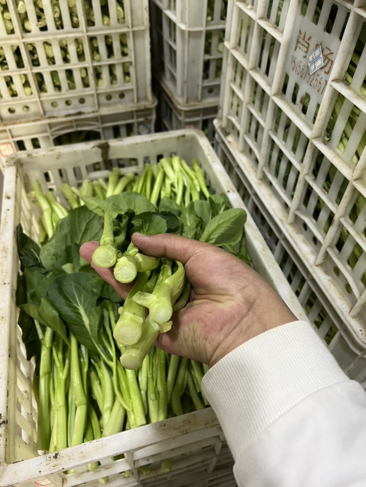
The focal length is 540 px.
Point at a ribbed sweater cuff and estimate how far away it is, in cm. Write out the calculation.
Pixel: (267, 379)
Edge pixels: (217, 416), (321, 341)
Span in pixels = √((321 − 217)² + (416 − 341)²) = 128 px
Real span ≈ 8.5 cm
Distance = focal length × real span / span in pixels = 540 × 8.5 / 128 = 35.9 cm
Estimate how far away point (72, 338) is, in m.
0.510
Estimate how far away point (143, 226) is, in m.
0.472
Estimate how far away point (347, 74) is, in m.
0.417
